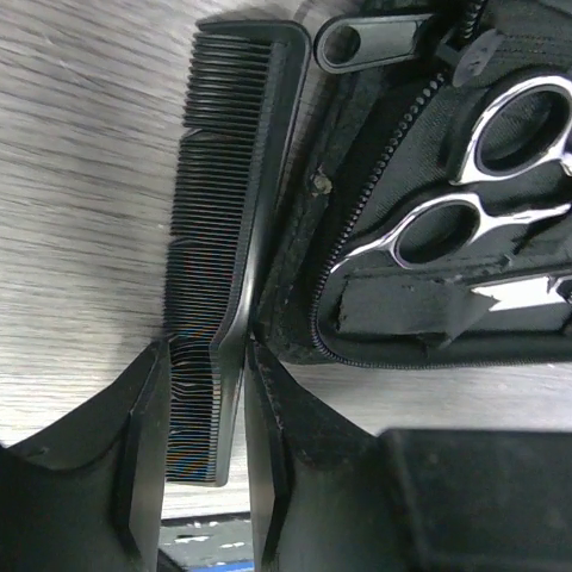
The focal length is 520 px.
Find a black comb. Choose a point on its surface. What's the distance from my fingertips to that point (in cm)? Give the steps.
Where the fingertips would meet: pixel (201, 351), depth ≈ 14.9 cm
Black comb: pixel (248, 54), depth ≈ 9.4 cm
Ahead = object depth − fingertip depth = 9.4 − 14.9 = -5.5 cm
Right of the fingertips ≈ 1.0 cm
Down from the fingertips ≈ -6.1 cm
Total distance = √(ahead² + right² + down²) = √((-5.5)² + 1.0² + (-6.1)²) = 8.3 cm
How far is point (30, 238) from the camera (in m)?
0.110
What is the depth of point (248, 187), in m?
0.114
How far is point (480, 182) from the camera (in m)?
0.121
